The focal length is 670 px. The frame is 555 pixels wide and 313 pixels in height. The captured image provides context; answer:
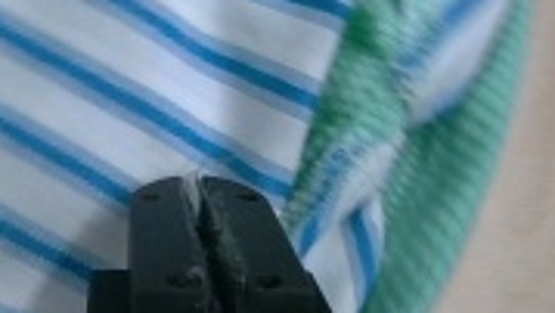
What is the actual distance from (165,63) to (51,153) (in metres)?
0.023

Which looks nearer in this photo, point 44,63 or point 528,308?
point 44,63

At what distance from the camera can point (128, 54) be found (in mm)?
101

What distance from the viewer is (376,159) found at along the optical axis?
0.114 m

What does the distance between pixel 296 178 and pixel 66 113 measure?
3.7 cm

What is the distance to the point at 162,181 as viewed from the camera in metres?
0.096

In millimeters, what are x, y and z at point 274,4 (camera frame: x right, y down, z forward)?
(-1, -25, 115)

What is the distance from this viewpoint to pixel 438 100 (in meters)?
0.125

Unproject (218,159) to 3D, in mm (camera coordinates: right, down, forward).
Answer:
(-9, 0, 103)

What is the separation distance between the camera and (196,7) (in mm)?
110

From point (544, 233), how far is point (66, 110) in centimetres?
9.8

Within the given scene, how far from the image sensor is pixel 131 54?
0.330ft

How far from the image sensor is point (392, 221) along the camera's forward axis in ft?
0.380

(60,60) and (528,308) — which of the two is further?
(528,308)

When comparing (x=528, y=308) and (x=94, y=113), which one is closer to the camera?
(x=94, y=113)

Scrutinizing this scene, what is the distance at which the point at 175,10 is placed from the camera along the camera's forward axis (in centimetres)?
10.8
